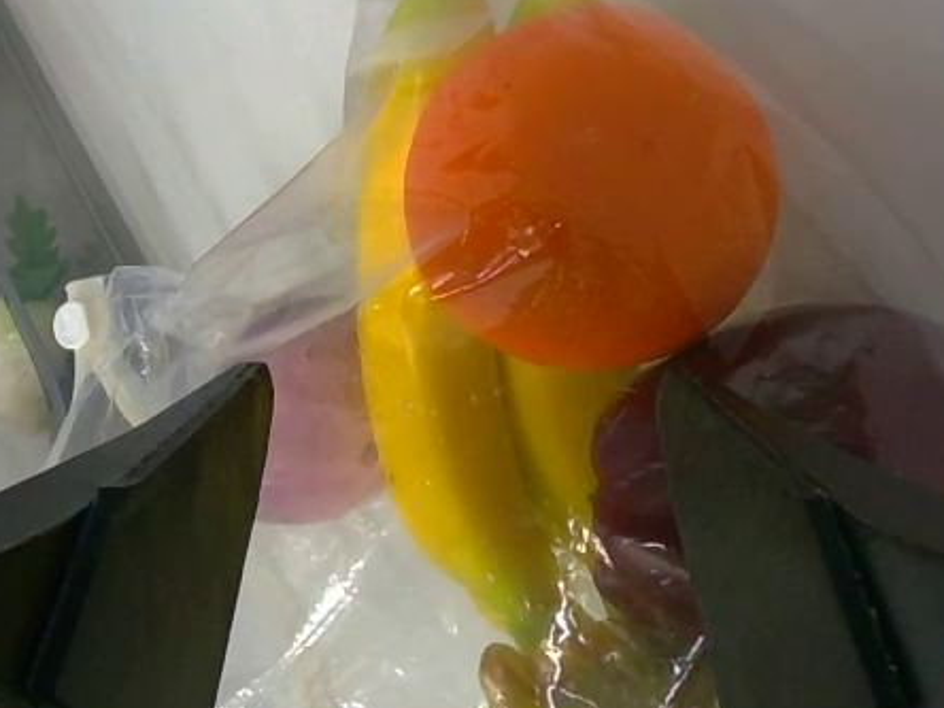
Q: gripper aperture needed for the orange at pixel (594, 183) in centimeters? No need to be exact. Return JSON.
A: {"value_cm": 7}
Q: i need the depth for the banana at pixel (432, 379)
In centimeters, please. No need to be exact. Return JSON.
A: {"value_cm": 17}
